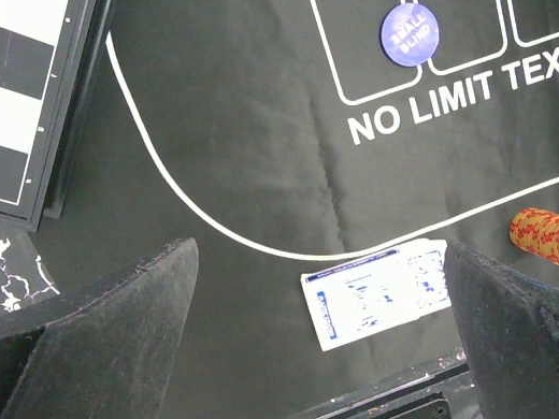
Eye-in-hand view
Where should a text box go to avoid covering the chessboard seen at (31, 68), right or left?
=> Right
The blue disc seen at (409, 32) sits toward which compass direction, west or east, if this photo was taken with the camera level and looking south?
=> West
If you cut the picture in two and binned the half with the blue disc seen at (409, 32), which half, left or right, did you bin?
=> Right
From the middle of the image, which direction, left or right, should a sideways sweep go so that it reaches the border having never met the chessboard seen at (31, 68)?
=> Right
